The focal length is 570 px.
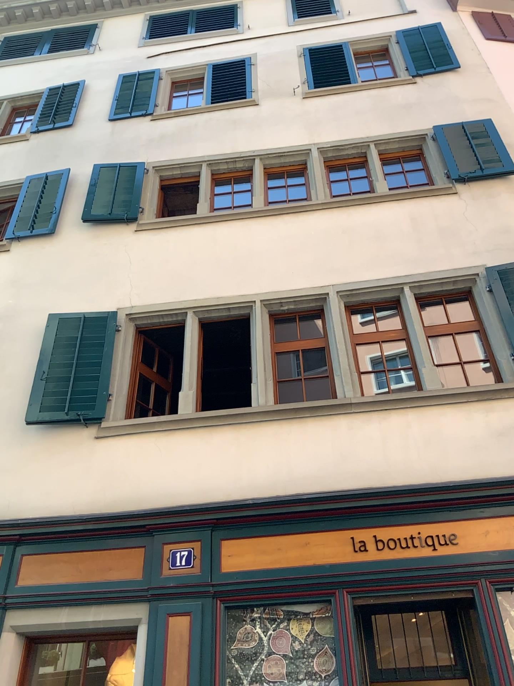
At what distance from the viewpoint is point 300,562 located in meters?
4.46

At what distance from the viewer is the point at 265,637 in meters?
4.39

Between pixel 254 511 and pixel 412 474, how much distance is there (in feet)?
4.38

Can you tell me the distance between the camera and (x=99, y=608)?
4520 mm

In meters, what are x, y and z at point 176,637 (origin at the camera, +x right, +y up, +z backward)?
(-0.61, -2.22, -4.29)

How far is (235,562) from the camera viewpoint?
4543 millimetres

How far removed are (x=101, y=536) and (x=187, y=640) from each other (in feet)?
3.64

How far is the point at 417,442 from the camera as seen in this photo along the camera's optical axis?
16.1 feet

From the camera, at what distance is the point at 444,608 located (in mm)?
4203

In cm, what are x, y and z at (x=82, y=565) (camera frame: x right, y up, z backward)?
(-145, -185, -474)

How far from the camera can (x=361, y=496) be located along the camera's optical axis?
465 cm

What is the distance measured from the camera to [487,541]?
4348 mm

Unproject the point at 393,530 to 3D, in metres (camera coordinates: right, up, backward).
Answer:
(1.06, -1.48, -4.49)

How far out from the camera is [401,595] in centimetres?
427
